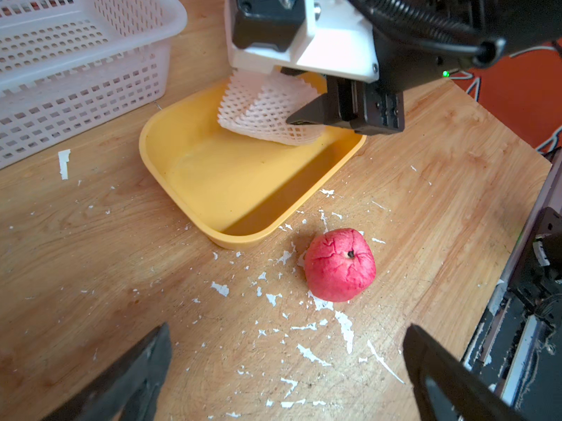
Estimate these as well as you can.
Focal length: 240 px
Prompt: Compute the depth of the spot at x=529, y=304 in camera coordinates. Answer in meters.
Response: 0.310

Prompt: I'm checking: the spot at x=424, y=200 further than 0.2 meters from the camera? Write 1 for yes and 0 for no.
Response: 1

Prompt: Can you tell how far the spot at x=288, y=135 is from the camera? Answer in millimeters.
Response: 247

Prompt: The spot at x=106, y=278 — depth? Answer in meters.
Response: 0.230

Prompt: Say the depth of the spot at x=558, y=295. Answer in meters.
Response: 0.316

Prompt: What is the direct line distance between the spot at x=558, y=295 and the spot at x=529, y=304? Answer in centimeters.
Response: 5.0

